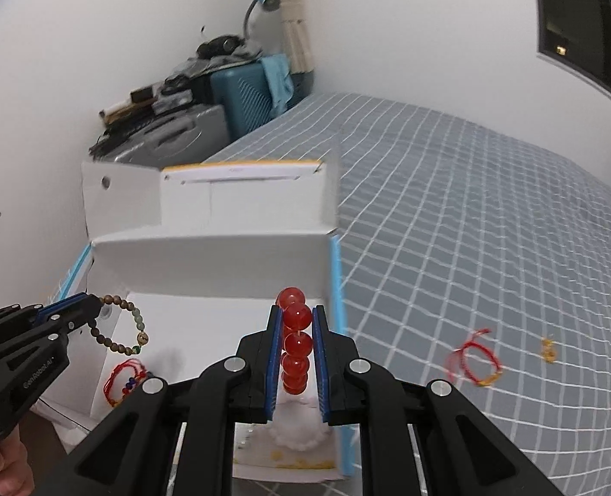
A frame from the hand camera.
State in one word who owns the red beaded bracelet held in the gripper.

Unknown

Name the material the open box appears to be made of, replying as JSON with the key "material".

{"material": "cardboard"}

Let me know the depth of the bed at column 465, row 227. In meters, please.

That's 0.469 meters.

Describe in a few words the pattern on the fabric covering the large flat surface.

White grid lines on grey

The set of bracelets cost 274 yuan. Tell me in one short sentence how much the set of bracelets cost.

The set of bracelets cost 274 yuan.

